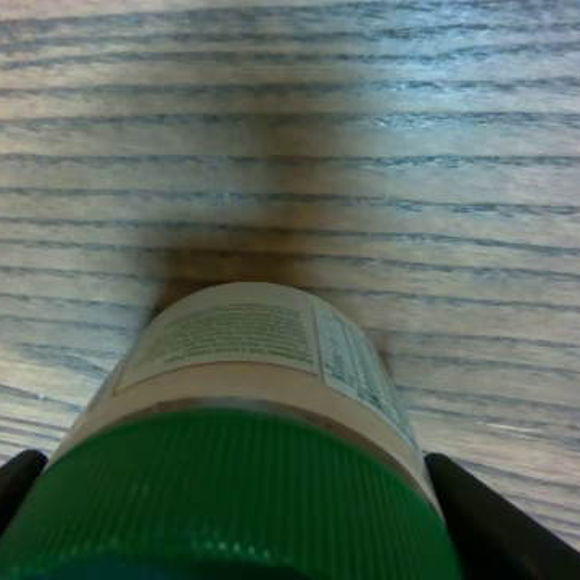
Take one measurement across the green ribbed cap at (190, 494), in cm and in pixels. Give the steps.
Real span ~ 5.1 cm
Edges: (29, 494), (418, 494)
Span in the image = 418 - 29 = 389 px
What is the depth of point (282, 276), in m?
0.126
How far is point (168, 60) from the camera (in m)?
0.115
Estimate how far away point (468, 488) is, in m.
0.077
